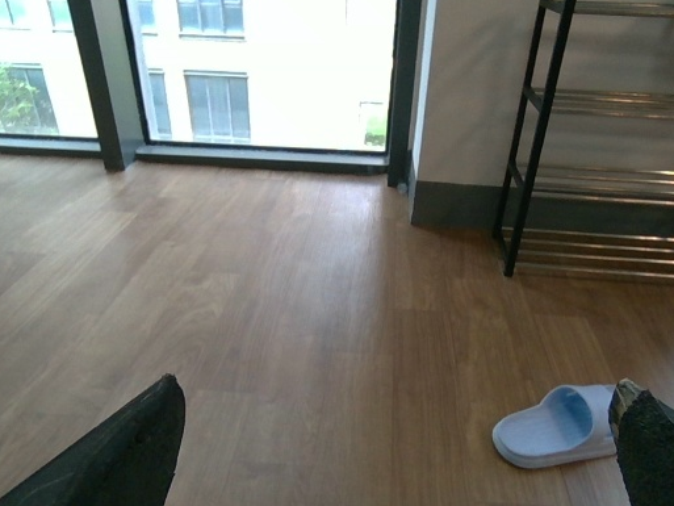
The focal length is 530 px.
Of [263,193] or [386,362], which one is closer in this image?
[386,362]

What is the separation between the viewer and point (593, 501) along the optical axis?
0.62 m

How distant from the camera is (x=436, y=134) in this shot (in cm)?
120.3

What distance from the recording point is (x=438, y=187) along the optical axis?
4.134 ft

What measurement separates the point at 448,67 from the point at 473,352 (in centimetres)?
62.0

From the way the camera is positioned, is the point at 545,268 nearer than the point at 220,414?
No

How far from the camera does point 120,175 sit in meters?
1.58

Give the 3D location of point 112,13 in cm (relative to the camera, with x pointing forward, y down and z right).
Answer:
(155.3, -68.8, -64.8)

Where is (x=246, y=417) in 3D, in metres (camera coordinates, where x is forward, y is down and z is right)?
(0.744, 0.237, -0.130)

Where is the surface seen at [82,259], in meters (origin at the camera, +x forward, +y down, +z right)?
(1.154, 0.015, -0.558)

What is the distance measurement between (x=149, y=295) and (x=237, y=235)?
10.86 inches

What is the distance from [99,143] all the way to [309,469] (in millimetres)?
1487

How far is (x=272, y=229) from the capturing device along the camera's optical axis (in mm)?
1261

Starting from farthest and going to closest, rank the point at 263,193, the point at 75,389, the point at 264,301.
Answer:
the point at 263,193, the point at 264,301, the point at 75,389

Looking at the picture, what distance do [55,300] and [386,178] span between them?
0.92m

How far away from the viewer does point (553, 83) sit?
3.080ft

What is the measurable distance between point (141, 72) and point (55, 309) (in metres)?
0.97

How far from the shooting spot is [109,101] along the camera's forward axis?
157.8 cm

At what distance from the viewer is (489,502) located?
2.048ft

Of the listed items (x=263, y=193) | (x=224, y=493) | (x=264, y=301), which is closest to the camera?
(x=224, y=493)

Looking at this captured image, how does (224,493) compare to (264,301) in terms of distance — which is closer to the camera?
(224,493)

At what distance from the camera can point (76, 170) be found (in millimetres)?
1629

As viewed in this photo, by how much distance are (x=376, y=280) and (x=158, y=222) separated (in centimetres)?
59.2
